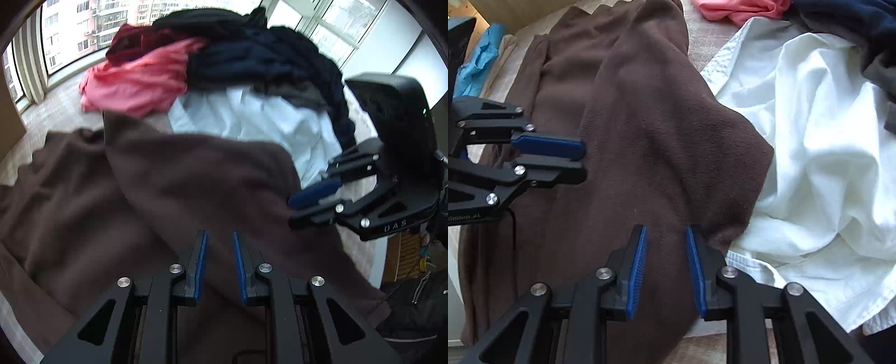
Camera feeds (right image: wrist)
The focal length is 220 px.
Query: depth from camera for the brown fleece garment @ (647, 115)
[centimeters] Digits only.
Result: 15.6
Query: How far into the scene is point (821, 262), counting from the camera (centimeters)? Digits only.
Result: 11.8
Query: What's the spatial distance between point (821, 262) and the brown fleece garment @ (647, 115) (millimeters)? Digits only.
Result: 164
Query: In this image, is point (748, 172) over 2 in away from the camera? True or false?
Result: true
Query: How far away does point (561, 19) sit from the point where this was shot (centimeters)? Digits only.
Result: 25.9
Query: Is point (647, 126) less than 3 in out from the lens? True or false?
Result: false
